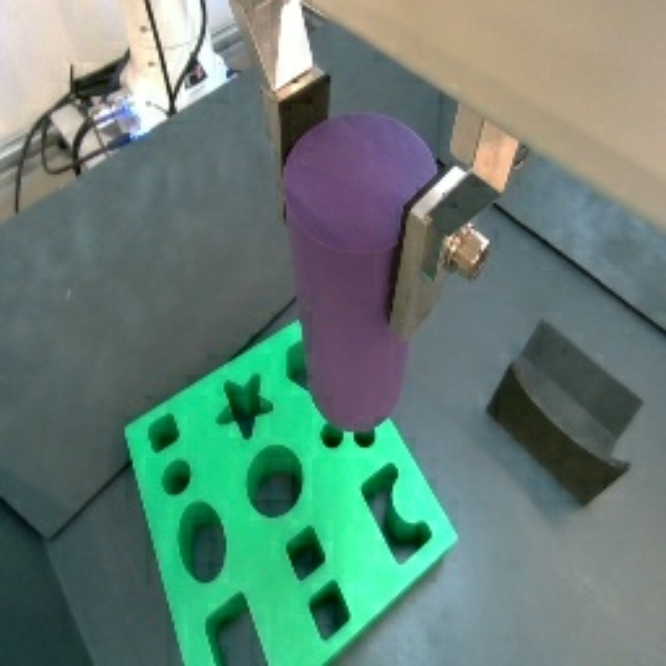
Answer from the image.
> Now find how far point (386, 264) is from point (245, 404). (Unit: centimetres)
34
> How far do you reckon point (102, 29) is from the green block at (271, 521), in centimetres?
76
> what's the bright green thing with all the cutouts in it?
it's a flat board with holes in different shapes, like a shape-sorting puzzle.
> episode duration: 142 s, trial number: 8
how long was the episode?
142 s
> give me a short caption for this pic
robot gripper working with a shape-sorting board
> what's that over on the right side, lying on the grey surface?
a dark block with a curved cutout
